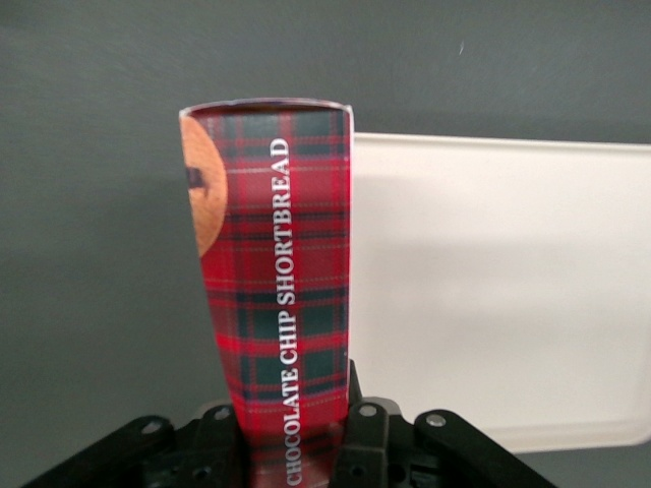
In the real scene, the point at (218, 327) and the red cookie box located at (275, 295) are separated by 1.9 cm, point to point.
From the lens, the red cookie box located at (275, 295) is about 9.6 cm away.
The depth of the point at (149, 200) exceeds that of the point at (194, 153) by 20.2 cm.
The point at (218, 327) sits 10.2 cm from the camera.
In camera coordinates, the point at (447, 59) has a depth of 29.4 cm.
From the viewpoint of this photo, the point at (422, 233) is 31.7 cm away.
